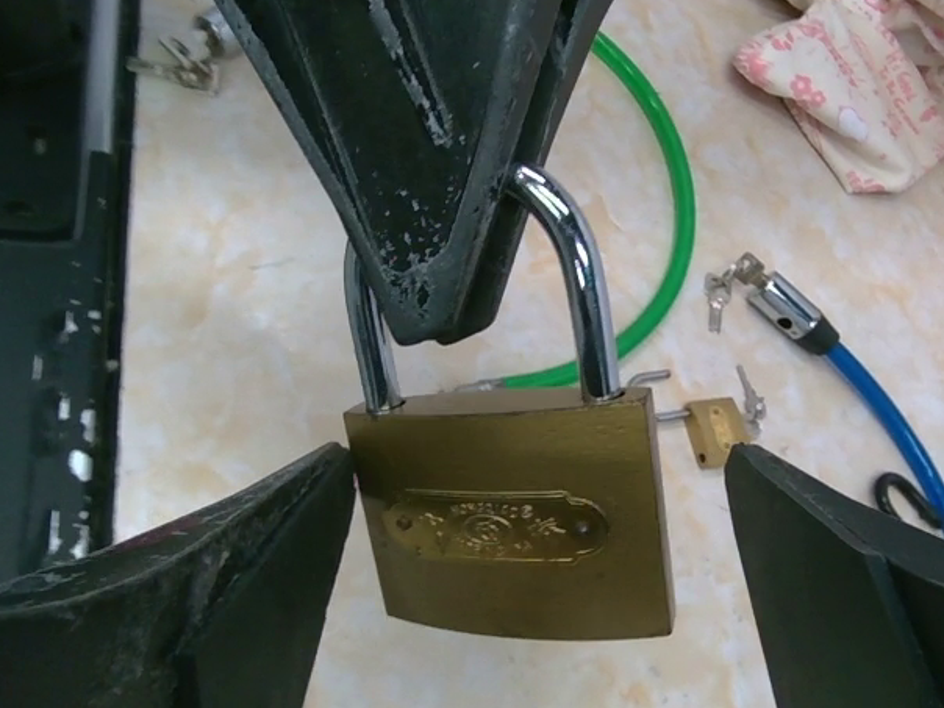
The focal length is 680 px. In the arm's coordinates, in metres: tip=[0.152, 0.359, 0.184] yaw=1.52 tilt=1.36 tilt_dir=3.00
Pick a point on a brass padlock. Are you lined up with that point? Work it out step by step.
Brass padlock: at (510, 474)
Going straight down, the gripper lands at: (545, 458)
Error right in the picture ≈ -0.014 m
Error up in the picture ≈ -0.010 m
Picture right, in the arm's axes = (cos(yaw), sin(yaw)) = (cos(1.52), sin(1.52)) = (0.051, 0.999)
Picture up, in the arm's axes = (-sin(yaw), cos(yaw)) = (-0.999, 0.051)
Move = error right × picture right + error up × picture up = -0.014 × (0.051, 0.999) + (-0.010) × (-0.999, 0.051) = (0.009, -0.014) m
Target = tip + move = (0.152, 0.359) + (0.009, -0.014) = (0.161, 0.345) m
Length of the move = √(0.009² + (-0.014)²) = 0.017 m
Lined up (within 0.02 m)? 0.017 < 0.02, so yes
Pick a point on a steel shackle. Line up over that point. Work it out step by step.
Steel shackle: at (532, 185)
Going straight down, the gripper lands at: (545, 458)
Error right in the picture ≈ -0.023 m
Error up in the picture ≈ 0.034 m
Picture right, in the arm's axes = (cos(yaw), sin(yaw)) = (cos(1.52), sin(1.52)) = (0.051, 0.999)
Picture up, in the arm's axes = (-sin(yaw), cos(yaw)) = (-0.999, 0.051)
Move = error right × picture right + error up × picture up = -0.023 × (0.051, 0.999) + 0.034 × (-0.999, 0.051) = (-0.035, -0.021) m
Target = tip + move = (0.152, 0.359) + (-0.035, -0.021) = (0.117, 0.338) m
Length of the move = √((-0.035)² + (-0.021)²) = 0.041 m
Lined up to begin with (within 0.02 m)? 0.041 ≥ 0.02, so no
